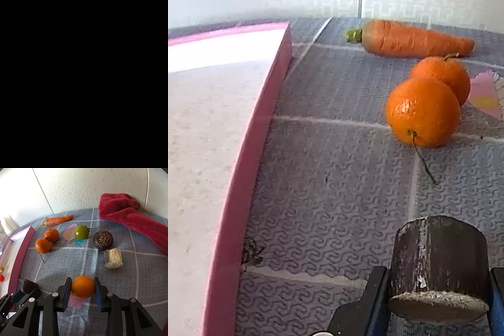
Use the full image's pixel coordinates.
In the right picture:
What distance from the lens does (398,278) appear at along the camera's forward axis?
0.101 metres

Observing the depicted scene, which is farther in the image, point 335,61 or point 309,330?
point 335,61

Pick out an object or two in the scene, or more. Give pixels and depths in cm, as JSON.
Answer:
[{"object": "pink tray", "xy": [240, 182], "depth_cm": 15.3}, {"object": "dark brown cane stub", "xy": [439, 266], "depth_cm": 9.5}, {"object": "carrot", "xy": [414, 39], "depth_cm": 25.3}]

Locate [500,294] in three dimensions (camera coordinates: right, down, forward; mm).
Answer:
(47, 38, 86)

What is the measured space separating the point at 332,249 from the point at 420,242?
5.4 cm

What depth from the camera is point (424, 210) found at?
0.159 meters

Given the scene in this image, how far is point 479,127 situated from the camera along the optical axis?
0.201 metres

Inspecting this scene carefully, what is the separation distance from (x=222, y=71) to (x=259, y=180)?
0.450 ft

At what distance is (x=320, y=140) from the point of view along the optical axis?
20.1cm

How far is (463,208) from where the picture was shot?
15.8cm

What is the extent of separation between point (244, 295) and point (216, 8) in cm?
35.4

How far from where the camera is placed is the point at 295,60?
27.5 centimetres

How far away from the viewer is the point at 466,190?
0.165 metres

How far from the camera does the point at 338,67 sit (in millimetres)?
263

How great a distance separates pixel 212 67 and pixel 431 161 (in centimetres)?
20.8

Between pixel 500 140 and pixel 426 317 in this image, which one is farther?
pixel 500 140

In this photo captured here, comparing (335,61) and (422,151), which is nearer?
(422,151)

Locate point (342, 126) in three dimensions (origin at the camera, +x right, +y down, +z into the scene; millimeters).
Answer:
(3, -25, 209)
